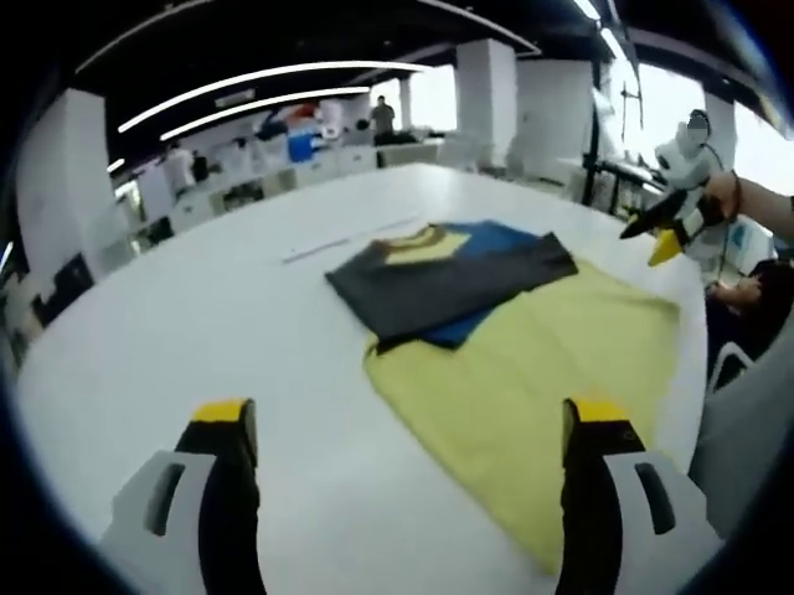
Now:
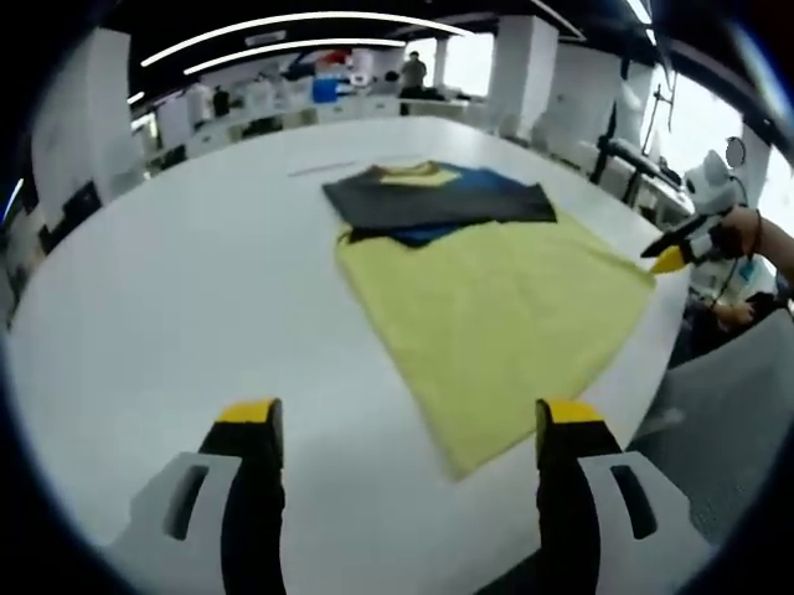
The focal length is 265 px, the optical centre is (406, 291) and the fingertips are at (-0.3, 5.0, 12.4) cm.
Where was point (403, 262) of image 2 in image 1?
[444, 370]
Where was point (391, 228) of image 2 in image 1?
[420, 330]
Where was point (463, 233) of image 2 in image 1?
[496, 316]
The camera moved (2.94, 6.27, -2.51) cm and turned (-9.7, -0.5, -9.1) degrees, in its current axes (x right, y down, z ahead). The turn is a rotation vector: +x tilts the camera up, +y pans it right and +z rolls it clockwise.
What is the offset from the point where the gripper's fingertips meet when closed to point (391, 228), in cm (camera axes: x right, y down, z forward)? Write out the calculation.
Match in image 1: (420, 330)
Lens distortion: small
Corrected for the turn = (420, 330) rotated by (9.7, 0.5, 9.1) degrees = (419, 287)
Shift in y = 287 - 228 = 59 px
Pixels from centre = 287 - 291 = -4 px
Depth = (focal length × move down - pixels from centre × move ahead) / shift = (265 × 6.27 - (-4) × (-2.51)) / 59 = (1661.55 - 10.04) / 59 = 1651.51 / 59 = 28.0 cm
Right of the camera ≈ -1.7 cm
Down from the camera ≈ -6.8 cm
From the fingertips = (right, down, depth) - fingertips = (-1.7, -6.8, 28.0) - (-0.3, 5.0, 12.4) = (-1.4, -11.8, 15.6) cm
Would the fingertips close on that exact spot? no
